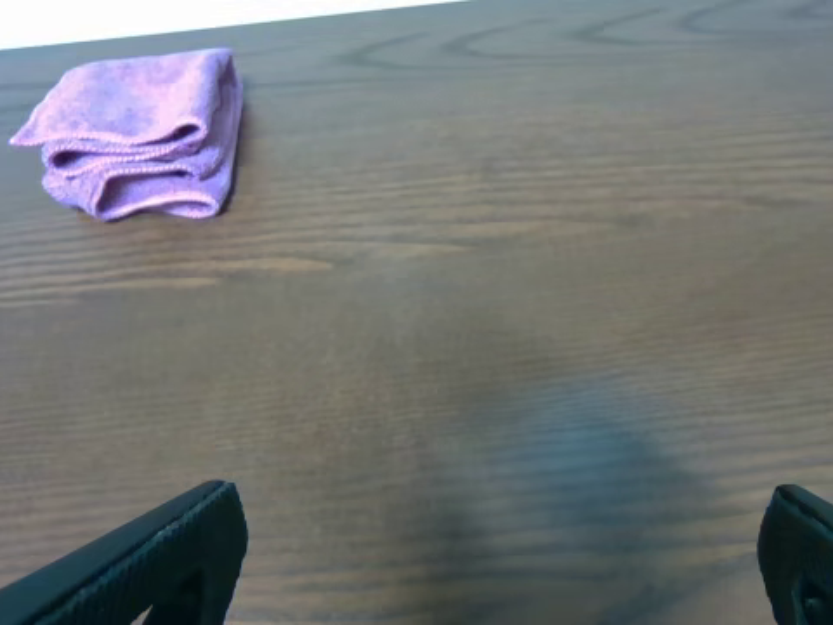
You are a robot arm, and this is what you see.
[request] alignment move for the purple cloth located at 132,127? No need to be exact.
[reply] Go 215mm left and 26mm up.
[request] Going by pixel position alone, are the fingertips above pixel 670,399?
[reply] No.
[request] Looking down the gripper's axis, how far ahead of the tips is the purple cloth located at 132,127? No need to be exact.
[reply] 273mm along the approach axis.
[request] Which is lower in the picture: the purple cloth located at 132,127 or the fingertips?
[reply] The fingertips are lower in the picture.
